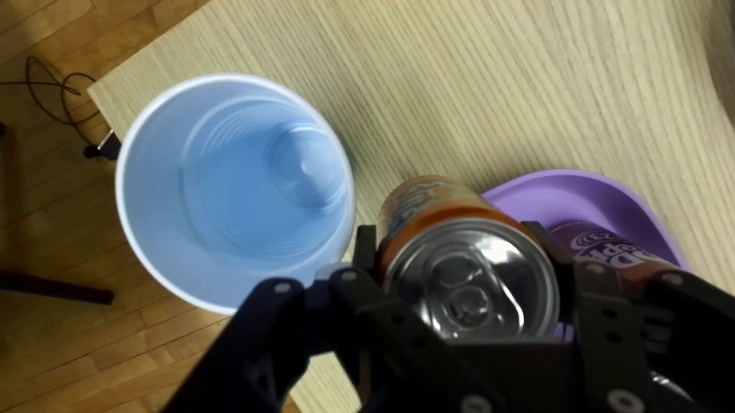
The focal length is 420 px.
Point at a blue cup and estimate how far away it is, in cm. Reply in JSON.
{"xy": [235, 189], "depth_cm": 22.8}
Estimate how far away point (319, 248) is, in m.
0.189
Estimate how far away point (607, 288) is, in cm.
11.2
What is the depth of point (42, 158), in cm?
107.7
